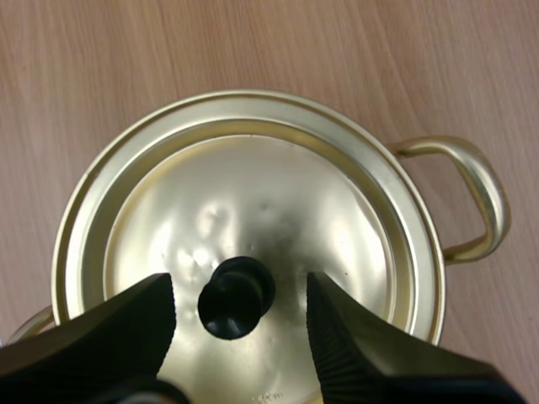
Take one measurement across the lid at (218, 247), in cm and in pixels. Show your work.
Actual size ≈ 17.0 cm
Opposite edges: (57, 249), (437, 245)
Apparent size = √((437 − 57)² + (249 − 245)²) = 380 px
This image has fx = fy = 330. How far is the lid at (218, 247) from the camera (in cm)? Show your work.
Distance from the camera = focal length × actual size ÷ apparent size = 330 × 17.0 ÷ 380 = 14.8 cm
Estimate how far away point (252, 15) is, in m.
0.21
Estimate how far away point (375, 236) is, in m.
0.14
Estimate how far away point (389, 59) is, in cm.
20.2
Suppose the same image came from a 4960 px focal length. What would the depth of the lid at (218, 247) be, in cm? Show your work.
Distance from the camera = focal length × actual size ÷ apparent size = 4960 × 17.0 ÷ 380 = 221.9 cm
